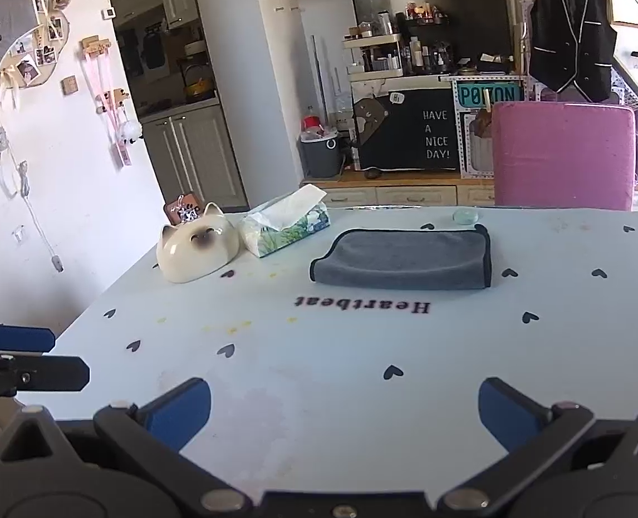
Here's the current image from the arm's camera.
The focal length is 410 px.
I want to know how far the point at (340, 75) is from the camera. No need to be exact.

Roughly 263 cm.

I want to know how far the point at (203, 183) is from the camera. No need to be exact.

Roughly 295 cm.

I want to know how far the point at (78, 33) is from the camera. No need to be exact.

Roughly 112 cm.

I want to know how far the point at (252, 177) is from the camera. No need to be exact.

Roughly 274 cm.

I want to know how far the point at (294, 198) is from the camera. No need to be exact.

Roughly 87 cm.

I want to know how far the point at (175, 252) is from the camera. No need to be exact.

Roughly 79 cm.

